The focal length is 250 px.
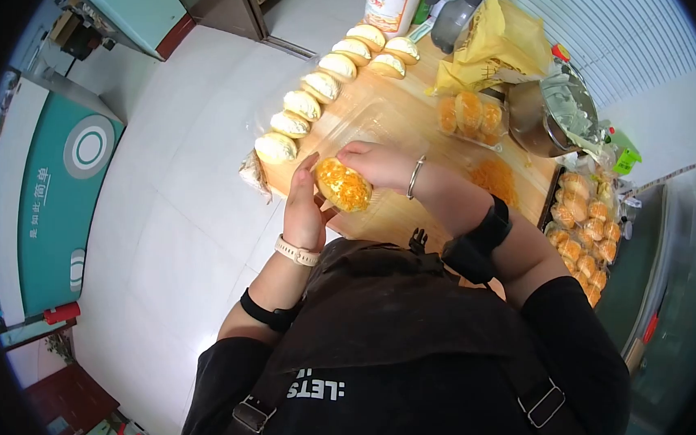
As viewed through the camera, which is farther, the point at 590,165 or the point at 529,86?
the point at 590,165

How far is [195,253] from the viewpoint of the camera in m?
1.325

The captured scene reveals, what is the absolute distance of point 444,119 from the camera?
0.497m

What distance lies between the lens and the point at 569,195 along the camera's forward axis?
1.573 ft

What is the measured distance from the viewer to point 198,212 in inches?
50.21

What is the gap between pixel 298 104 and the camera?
1.616 ft

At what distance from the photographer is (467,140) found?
53.0 cm

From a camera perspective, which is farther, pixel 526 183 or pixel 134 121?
pixel 134 121

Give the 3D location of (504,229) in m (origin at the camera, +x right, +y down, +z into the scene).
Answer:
(0.181, 0.015, 0.250)

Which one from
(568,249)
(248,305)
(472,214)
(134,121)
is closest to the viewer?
(472,214)

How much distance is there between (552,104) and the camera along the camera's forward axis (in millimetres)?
471

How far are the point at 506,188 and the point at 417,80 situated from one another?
0.354 m

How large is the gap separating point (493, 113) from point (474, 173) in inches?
6.05

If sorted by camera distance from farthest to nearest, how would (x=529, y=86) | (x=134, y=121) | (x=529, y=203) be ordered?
1. (x=134, y=121)
2. (x=529, y=203)
3. (x=529, y=86)

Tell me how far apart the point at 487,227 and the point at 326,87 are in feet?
1.437

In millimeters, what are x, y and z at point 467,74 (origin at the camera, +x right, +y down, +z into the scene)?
(261, -314, 438)

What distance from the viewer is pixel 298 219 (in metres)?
0.309

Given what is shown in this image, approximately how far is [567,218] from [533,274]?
0.474 meters

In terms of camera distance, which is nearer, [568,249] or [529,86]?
[529,86]

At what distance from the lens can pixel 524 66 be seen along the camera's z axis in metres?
0.305

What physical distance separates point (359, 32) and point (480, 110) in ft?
1.153

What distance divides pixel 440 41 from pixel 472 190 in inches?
19.86

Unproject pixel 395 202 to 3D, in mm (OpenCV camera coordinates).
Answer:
(108, -35, 560)
